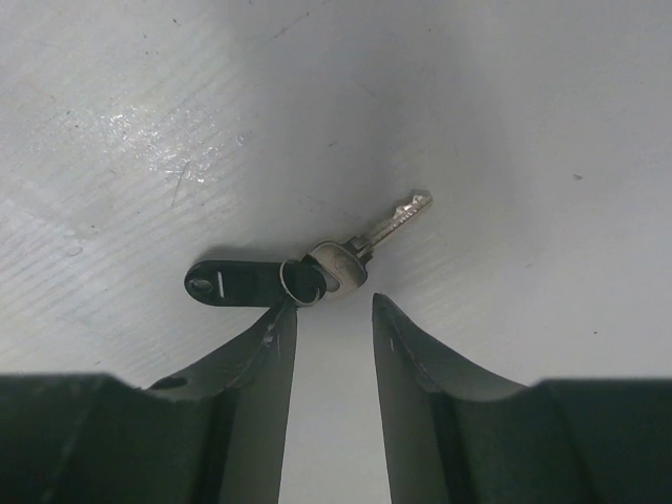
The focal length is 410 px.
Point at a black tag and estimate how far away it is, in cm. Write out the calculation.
Position in the image: (215, 282)
Edges: (185, 282), (325, 285)
Size in pixels = sqrt((325 - 185)^2 + (285 - 282)^2) = 140 px
True size ≈ 4.8 cm
Depth = focal length * true size / size in pixels = 410 * 4.8 / 140 = 14.1 cm
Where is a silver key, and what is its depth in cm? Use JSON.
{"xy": [343, 261], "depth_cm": 14.3}
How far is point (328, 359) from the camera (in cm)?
17.1
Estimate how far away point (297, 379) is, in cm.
17.5
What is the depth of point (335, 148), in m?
0.130
